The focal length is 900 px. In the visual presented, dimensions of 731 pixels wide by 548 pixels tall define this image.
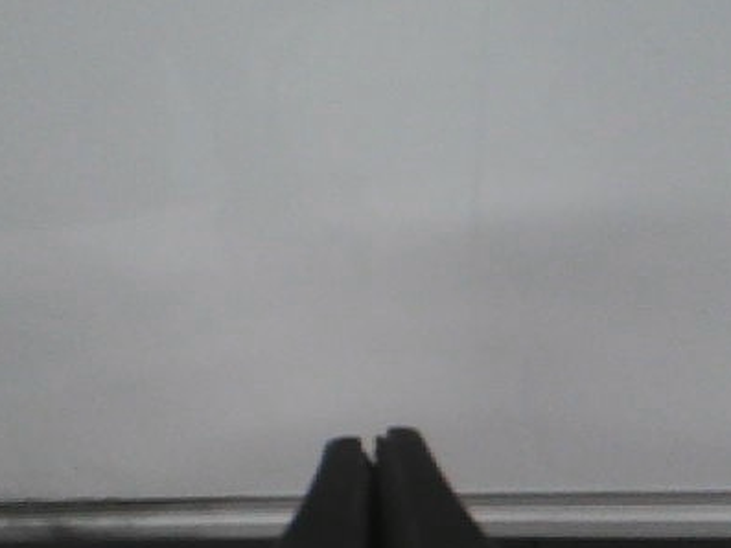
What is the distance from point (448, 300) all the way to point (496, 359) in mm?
27

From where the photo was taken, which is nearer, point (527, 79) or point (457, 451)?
point (527, 79)

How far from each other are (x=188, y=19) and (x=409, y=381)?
130mm

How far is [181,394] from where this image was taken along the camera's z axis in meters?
0.31

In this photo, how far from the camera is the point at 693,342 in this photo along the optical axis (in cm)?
26.0

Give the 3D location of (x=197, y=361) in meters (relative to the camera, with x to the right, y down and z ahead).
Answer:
(-0.054, 0.028, 0.294)

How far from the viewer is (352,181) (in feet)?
0.80

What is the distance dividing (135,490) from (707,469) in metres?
0.20

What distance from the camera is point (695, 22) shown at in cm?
20.3

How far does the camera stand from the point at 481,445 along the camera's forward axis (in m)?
0.30

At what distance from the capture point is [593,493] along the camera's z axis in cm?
30.0

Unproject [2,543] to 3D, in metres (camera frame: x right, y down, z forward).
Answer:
(-0.145, 0.107, 0.367)

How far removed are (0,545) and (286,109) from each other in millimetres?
239

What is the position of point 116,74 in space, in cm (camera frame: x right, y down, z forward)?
(-6.6, -5.3, 23.9)

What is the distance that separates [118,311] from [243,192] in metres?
0.07

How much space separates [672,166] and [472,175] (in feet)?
0.17

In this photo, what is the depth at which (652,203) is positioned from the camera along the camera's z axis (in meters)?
0.24

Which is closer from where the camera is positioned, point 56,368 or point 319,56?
point 319,56

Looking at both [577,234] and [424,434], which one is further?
[424,434]

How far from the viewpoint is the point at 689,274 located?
24.7 cm

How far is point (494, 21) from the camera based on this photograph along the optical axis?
0.21 m
